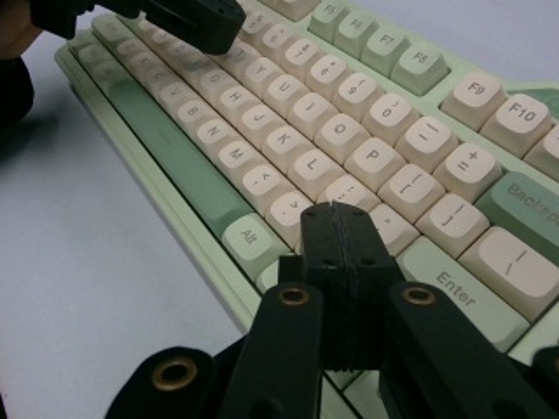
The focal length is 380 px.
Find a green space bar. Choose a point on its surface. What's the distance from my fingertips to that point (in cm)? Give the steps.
Where the fingertips would meet: at (327, 238), depth ≈ 11.2 cm
Green space bar: at (220, 205), depth ≈ 15.0 cm
Ahead = object depth − fingertip depth = 15.0 − 11.2 = 3.8 cm
Right of the fingertips ≈ -3.9 cm
Down from the fingertips ≈ -1.0 cm
Total distance = √(ahead² + right² + down²) = √(3.8² + (-3.9)² + (-1.0)²) = 5.5 cm
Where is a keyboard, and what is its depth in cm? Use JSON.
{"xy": [503, 173], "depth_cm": 13.7}
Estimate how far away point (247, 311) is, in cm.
13.2
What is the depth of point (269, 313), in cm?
6.4
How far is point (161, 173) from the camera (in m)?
0.171
